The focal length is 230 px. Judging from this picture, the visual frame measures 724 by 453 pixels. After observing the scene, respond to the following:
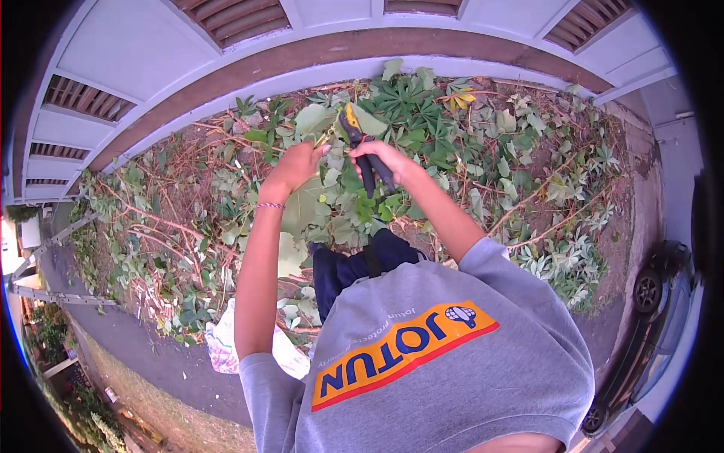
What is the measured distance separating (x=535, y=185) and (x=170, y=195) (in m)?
2.788

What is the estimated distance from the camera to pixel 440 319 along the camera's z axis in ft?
0.778

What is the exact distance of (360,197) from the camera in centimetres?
131.9

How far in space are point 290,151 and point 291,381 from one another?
0.352 m

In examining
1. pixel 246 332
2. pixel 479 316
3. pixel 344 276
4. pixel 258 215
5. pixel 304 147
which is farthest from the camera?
pixel 344 276

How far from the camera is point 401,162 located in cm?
39.5

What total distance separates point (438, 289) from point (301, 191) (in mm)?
293

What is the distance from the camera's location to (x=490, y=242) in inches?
13.34

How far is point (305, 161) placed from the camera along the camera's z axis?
1.199 ft

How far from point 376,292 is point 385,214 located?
41.03 inches

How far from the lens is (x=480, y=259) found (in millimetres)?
342

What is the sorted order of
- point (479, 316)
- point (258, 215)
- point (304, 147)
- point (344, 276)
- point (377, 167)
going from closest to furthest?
point (479, 316) → point (258, 215) → point (304, 147) → point (377, 167) → point (344, 276)

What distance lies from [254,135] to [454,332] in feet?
4.751

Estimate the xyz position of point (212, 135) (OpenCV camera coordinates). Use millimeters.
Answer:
(-1040, -668, 1347)

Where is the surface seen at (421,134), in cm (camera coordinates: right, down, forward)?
(36.4, -52.2, 119.2)

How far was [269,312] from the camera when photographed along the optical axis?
31.0 centimetres

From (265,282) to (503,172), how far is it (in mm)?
1389

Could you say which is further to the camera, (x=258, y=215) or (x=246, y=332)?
(x=258, y=215)

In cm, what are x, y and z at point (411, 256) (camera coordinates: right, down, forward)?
(11.5, 5.9, 47.2)

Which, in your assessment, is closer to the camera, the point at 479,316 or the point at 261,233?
the point at 479,316

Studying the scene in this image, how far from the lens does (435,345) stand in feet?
0.677

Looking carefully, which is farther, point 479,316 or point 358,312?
point 358,312

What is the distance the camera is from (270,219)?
0.320 m
